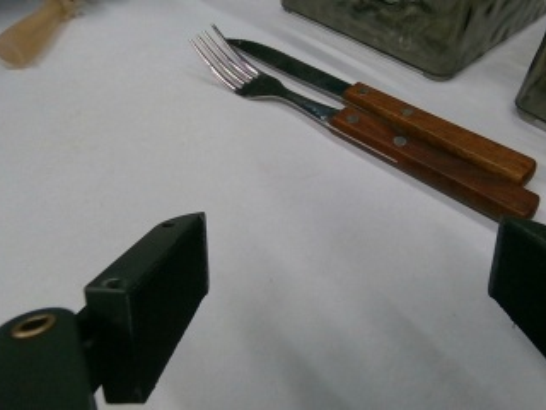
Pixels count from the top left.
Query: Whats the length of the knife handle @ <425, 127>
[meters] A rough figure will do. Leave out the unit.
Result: 0.10
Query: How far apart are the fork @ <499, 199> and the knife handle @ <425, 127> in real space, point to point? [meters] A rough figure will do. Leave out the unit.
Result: 0.05
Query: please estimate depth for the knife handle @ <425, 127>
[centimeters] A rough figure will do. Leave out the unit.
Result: 17
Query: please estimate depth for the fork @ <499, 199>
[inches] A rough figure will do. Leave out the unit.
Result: 6
